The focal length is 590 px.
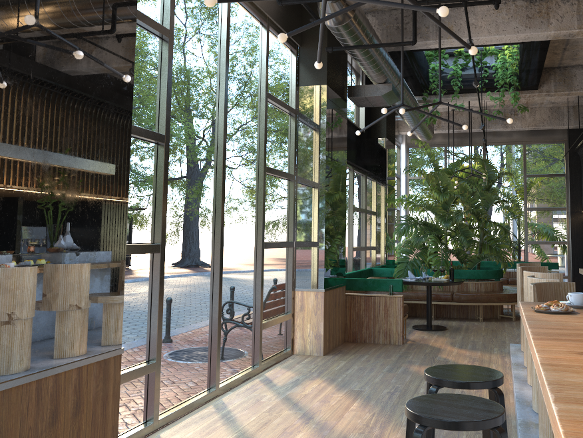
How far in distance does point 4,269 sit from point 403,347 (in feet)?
19.0

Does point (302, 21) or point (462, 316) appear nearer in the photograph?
point (302, 21)

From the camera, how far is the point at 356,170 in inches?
406

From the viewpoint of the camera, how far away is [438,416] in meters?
2.36

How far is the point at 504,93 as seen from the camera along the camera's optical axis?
10267mm

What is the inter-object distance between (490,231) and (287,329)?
8.71 metres

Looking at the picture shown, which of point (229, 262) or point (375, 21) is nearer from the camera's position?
point (229, 262)

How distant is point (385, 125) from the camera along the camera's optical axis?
11.0 meters

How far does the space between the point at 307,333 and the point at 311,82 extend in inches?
120

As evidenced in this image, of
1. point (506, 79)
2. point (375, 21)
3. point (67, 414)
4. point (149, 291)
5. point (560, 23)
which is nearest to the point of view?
point (67, 414)

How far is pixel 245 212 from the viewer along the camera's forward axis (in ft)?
19.9

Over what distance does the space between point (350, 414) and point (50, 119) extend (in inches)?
127

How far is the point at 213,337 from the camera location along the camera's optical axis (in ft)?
17.7

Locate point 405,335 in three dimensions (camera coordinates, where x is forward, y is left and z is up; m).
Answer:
(8.26, -1.60, -1.61)

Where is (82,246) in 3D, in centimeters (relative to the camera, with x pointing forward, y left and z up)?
(312, 105, -13)

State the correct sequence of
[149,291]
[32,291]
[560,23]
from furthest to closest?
1. [560,23]
2. [149,291]
3. [32,291]

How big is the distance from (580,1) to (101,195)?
21.0 feet

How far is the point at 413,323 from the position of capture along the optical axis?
32.1 feet

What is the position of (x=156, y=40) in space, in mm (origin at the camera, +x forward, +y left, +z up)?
(4490, 1017, 1348)

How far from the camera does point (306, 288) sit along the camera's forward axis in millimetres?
7216

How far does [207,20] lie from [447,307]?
279 inches

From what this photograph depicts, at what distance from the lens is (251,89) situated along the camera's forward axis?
615 cm

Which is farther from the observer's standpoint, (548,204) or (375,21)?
(548,204)
